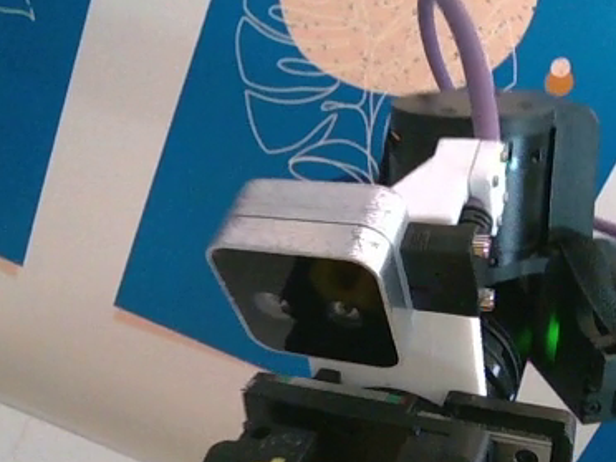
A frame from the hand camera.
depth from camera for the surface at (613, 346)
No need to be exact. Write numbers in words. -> Twenty-two centimetres
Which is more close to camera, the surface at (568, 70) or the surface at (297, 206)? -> The surface at (297, 206)
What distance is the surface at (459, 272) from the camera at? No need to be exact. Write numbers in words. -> Fifteen centimetres
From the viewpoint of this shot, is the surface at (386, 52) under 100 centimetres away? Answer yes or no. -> Yes
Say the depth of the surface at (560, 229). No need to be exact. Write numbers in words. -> Twenty-three centimetres
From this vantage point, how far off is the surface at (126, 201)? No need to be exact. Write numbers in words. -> Seventy centimetres
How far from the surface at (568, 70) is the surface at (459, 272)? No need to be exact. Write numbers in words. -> Fifty-three centimetres
